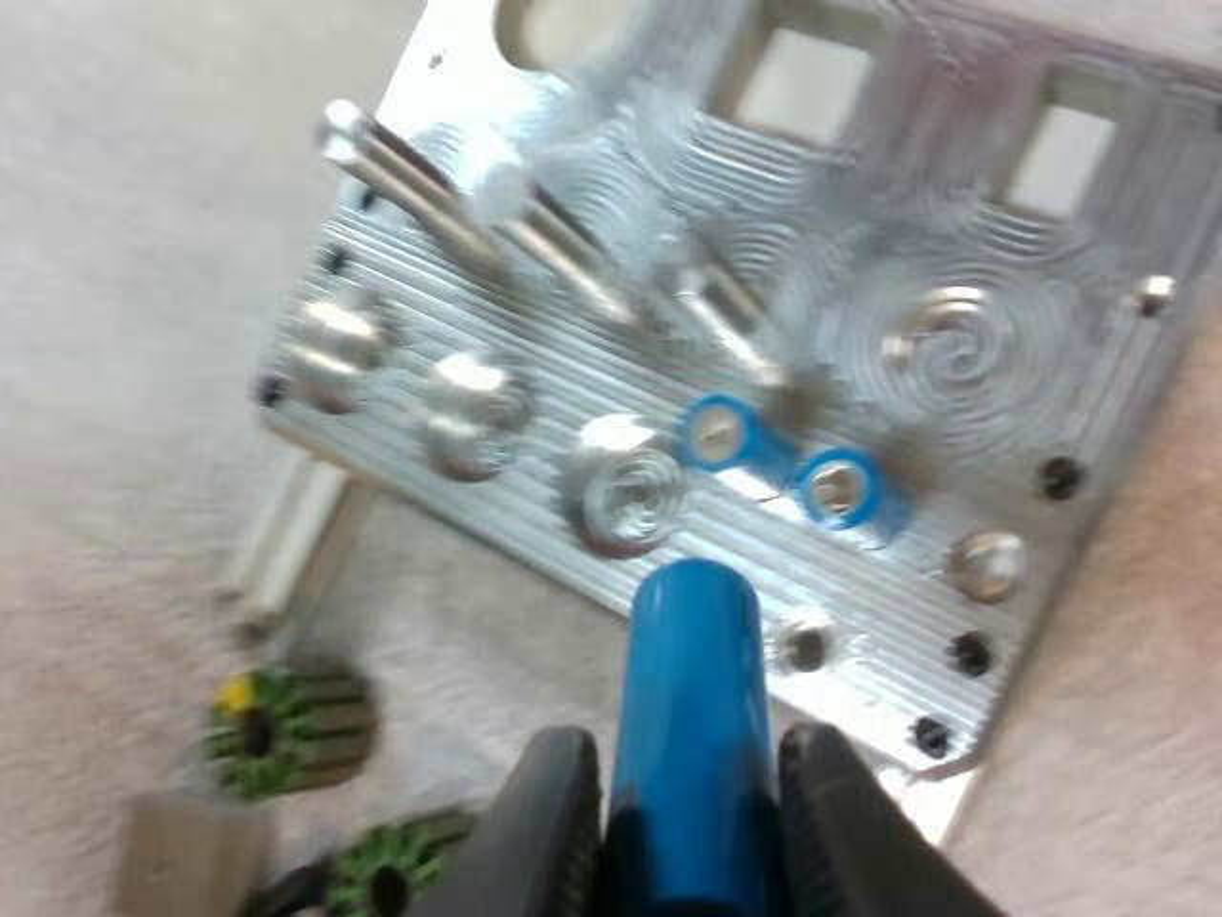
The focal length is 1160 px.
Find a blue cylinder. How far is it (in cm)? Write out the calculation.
Location: (846, 491)
Edge pixels: (823, 527), (880, 470)
Size in pixels = sqrt((880 - 823)^2 + (527 - 470)^2) = 81 px
Real size ≈ 1.7 cm
Depth = focal length * real size / size in pixels = 1160 * 1.7 / 81 = 24.3 cm
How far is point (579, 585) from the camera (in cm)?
32.0
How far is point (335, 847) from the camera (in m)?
0.394
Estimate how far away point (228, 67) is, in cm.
47.1
